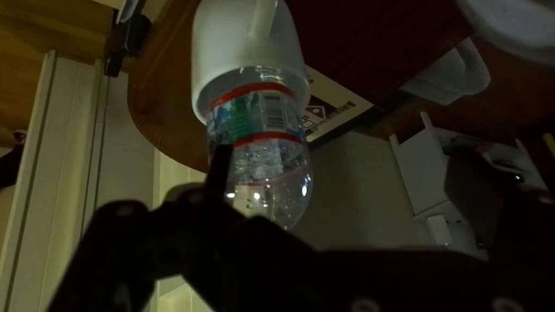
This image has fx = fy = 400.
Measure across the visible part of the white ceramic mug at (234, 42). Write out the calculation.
True size ≈ 7.5 cm
Opposite edges: (191, 49), (296, 34)
Size in the image = √((296 - 191)² + (49 - 34)²) = 106 px
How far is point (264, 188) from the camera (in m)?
0.221
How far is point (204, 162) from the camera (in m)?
0.543
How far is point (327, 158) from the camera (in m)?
2.309
